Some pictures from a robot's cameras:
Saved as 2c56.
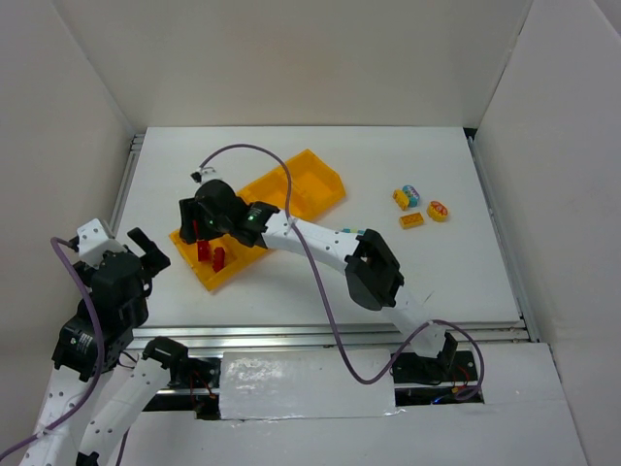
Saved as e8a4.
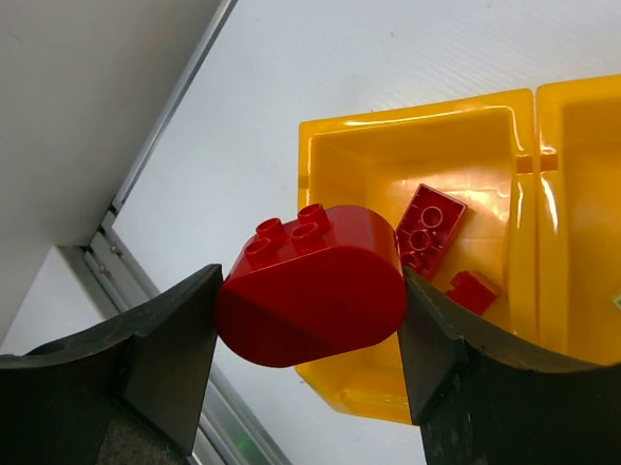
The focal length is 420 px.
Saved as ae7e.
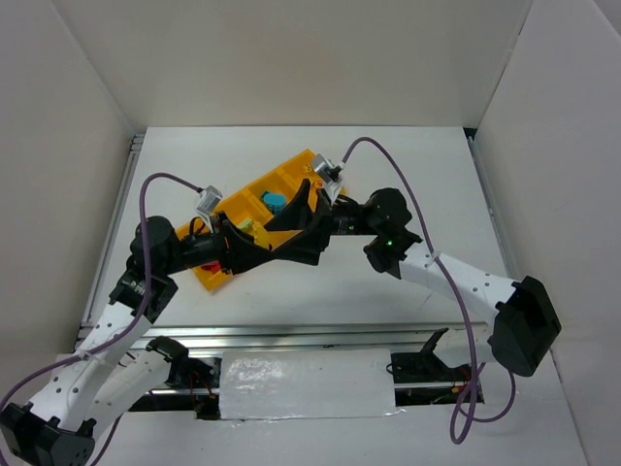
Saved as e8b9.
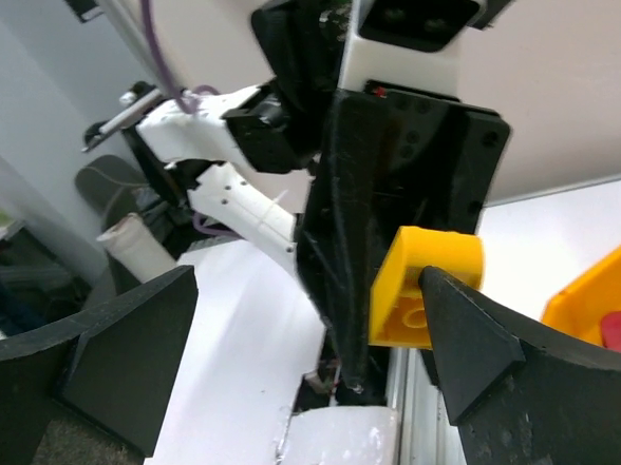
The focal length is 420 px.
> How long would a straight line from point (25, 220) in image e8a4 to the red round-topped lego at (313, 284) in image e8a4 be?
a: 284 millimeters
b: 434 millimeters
b
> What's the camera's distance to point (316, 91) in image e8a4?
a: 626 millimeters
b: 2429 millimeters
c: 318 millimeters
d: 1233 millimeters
c
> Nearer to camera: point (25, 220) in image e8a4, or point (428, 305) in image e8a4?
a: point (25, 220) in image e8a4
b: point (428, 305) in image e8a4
b
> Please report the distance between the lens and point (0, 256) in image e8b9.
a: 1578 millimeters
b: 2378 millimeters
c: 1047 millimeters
b
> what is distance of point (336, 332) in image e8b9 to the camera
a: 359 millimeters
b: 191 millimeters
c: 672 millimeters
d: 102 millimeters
b
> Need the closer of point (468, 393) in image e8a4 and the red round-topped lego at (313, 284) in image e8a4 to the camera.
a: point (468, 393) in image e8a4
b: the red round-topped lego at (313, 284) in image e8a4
a
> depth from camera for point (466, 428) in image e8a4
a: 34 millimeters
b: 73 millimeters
b
